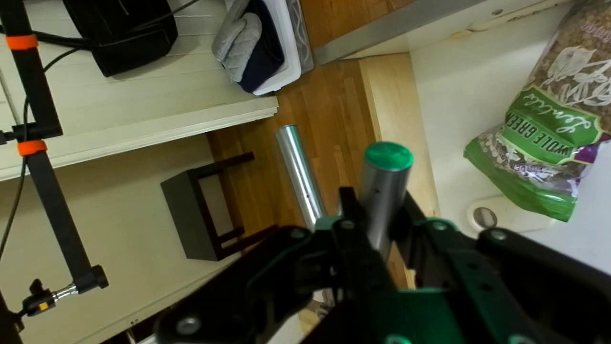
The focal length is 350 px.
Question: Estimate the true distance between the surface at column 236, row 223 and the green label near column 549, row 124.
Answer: roughly 2.726 m

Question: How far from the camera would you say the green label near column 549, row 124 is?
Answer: roughly 0.345 m

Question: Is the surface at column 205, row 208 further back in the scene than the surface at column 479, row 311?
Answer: yes

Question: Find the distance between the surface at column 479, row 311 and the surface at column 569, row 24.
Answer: roughly 0.378 m

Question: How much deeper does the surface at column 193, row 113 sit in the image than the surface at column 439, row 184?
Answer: roughly 0.948 m

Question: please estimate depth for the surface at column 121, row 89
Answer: roughly 1.353 m

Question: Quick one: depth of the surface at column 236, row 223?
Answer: roughly 2.899 m

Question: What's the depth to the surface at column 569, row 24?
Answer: roughly 0.337 m

